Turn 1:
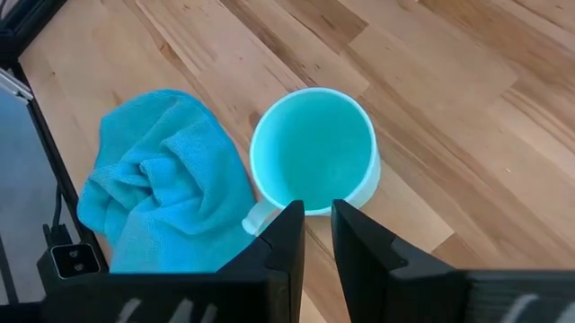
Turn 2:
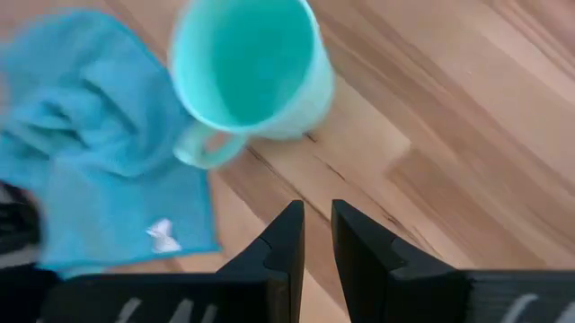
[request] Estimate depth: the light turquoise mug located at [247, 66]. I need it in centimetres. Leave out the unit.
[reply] 23.0
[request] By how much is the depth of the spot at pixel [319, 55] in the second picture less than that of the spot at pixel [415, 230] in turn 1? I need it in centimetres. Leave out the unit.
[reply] 9.5
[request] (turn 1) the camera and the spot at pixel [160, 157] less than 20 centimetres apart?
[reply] No
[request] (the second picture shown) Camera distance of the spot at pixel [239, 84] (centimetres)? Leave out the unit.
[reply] 23.3
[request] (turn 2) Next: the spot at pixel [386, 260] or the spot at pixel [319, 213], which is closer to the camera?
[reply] spot at pixel [386, 260]
